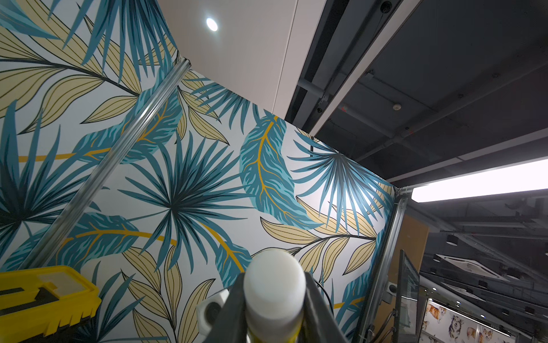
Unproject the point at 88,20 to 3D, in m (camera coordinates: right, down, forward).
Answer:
(-0.432, -0.329, 0.447)

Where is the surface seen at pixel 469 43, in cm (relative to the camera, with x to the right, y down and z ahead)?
(202.4, -122.8, 197.2)

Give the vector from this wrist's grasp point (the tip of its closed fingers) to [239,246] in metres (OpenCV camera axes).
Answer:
(-0.119, 0.195, 0.573)

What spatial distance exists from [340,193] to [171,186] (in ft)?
2.084

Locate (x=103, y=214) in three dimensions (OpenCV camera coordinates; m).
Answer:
(-0.565, 0.136, 0.637)

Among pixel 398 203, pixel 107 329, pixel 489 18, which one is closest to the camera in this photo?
pixel 107 329

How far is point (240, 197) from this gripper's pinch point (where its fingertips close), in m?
0.621

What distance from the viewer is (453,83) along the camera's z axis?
92.83 inches

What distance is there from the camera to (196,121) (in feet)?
2.450

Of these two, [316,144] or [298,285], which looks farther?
[316,144]

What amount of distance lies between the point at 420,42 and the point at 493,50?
0.651 metres

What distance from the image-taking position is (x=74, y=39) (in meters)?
0.437

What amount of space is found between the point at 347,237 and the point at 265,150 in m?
0.444

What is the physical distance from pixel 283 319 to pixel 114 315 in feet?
2.618

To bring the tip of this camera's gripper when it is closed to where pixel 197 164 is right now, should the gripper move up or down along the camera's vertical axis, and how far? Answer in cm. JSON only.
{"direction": "up", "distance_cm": 7.4}

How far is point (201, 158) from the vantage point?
716 millimetres

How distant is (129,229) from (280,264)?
29.78 inches

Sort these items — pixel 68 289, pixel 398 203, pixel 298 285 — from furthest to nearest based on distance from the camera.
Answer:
pixel 398 203, pixel 68 289, pixel 298 285

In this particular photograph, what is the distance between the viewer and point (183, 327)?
599 millimetres

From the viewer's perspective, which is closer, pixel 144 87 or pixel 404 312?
pixel 404 312

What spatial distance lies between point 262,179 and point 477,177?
0.641 metres

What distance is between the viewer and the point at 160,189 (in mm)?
676

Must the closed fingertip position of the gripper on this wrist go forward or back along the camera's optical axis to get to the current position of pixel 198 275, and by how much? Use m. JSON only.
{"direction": "forward", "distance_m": 0.539}

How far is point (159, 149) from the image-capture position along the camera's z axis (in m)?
0.706

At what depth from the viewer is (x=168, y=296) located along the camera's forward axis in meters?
0.611

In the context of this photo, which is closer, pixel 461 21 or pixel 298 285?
pixel 298 285

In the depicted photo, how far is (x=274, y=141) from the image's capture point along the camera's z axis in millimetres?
768
